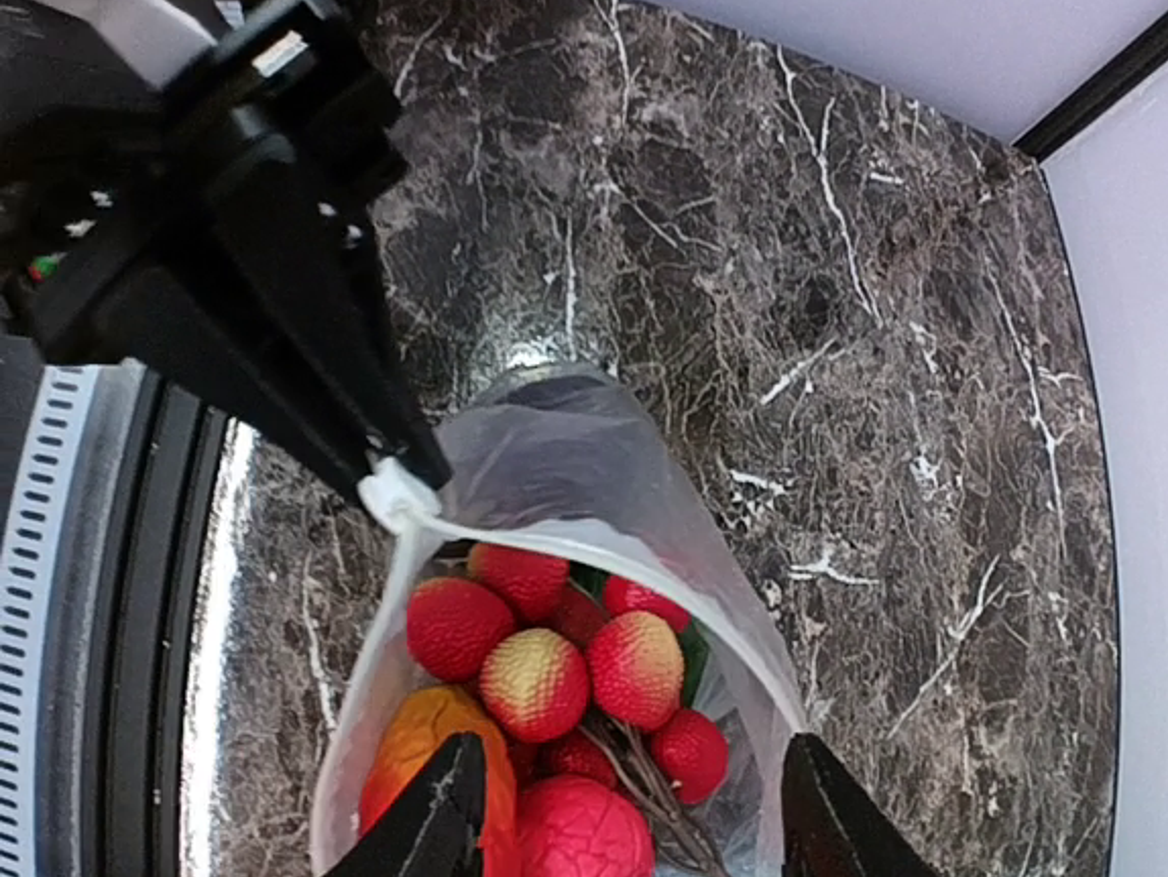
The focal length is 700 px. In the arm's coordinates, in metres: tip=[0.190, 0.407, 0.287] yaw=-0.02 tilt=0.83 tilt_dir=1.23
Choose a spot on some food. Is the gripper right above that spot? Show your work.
Food: at (534, 678)
Going straight down, the gripper lands at: (511, 704)
Error right in the image ~ 0.007 m
Error up in the image ~ 0.008 m
Image right, in the arm's axes = (cos(yaw), sin(yaw)) = (cos(-0.02), sin(-0.02)) = (1.000, -0.020)
Image up, in the arm's axes = (-sin(yaw), cos(yaw)) = (0.020, 1.000)
Move = error right * image right + error up * image up = 0.007 * (1.000, -0.020) + 0.008 * (0.020, 1.000) = (0.007, 0.008) m
Target = tip + move = (0.190, 0.407) + (0.007, 0.008) = (0.197, 0.415) m
Length of the move = sqrt(0.007**2 + 0.008**2) = 0.011 m
Lined up (within 0.02 m)? 0.011 < 0.02, so yes
